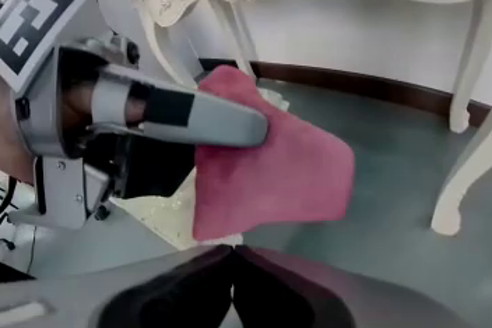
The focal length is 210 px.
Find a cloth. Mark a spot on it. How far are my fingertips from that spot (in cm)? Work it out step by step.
Where the fingertips would meet: pixel (222, 235), depth ≈ 10.7 cm
Cloth: pixel (299, 176), depth ≈ 13.4 cm
Ahead = object depth − fingertip depth = 13.4 − 10.7 = 2.7 cm
Right of the fingertips ≈ 5.0 cm
Down from the fingertips ≈ -2.7 cm
Straight-line distance = √(ahead² + right² + down²) = √(2.7² + 5.0² + (-2.7)²) = 6.3 cm
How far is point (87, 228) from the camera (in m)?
0.829
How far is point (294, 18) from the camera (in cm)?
78.1
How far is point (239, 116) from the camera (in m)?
0.117
